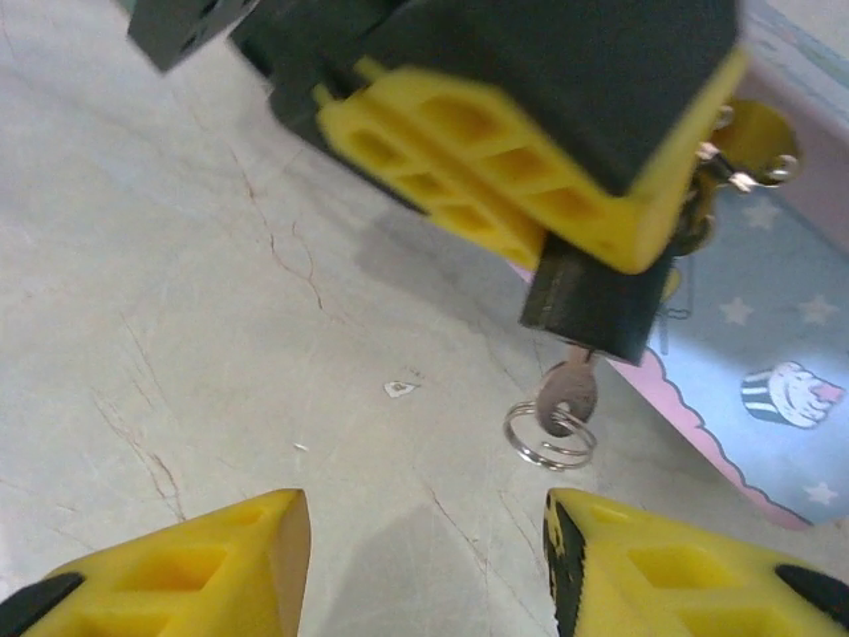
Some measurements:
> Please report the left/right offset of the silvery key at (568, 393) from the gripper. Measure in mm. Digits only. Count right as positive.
30
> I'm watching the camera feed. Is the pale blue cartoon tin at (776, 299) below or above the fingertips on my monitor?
above
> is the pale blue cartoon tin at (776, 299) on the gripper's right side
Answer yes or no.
yes
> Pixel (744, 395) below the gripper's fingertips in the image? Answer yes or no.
no
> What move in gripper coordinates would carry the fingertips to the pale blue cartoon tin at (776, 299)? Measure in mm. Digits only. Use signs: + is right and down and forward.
82, -24, 43
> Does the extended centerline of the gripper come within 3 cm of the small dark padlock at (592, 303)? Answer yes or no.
no
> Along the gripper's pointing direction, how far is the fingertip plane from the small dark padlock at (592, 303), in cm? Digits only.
2.2
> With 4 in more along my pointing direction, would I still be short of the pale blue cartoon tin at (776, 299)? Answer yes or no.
no
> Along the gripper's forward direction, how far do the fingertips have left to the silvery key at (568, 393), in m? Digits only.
0.025
